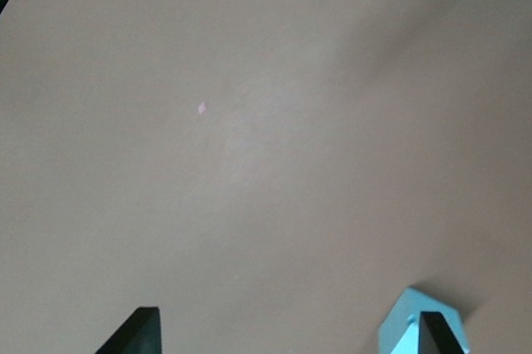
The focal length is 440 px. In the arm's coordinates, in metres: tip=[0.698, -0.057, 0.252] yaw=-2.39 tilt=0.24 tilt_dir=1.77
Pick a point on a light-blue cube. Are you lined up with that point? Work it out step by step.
Light-blue cube: pixel (399, 333)
Where the gripper would land: (342, 155)
Offset right in the picture: about 0.056 m
Offset up in the picture: about -0.160 m
Picture right, in the arm's axes = (cos(yaw), sin(yaw)) = (cos(-2.39), sin(-2.39)) = (-0.731, -0.683)
Picture up, in the arm's axes = (-sin(yaw), cos(yaw)) = (0.683, -0.731)
Move = offset right * picture right + offset up * picture up = 0.056 * (-0.731, -0.683) + (-0.160) * (0.683, -0.731) = (-0.150, 0.079) m
Goal = tip + move = (0.698, -0.057) + (-0.150, 0.079) = (0.548, 0.022) m
Length of the move = sqrt((-0.150)^2 + 0.079^2) = 0.170 m
Lined up (within 0.02 m)? 0.170 >= 0.02, so no
